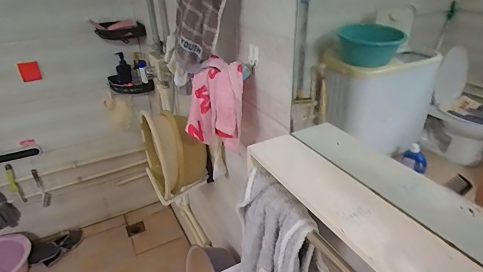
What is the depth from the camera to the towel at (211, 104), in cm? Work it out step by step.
Edges: (221, 59), (210, 145)
Actual size across the view: about 19.8 cm
Size in pixels = sqrt((221 - 210)^2 + (145 - 59)^2) = 87 px
Focal length: about 320 px
Distance from the camera = focal length * actual size / size in pixels = 320 * 19.8 / 87 = 72.8 cm
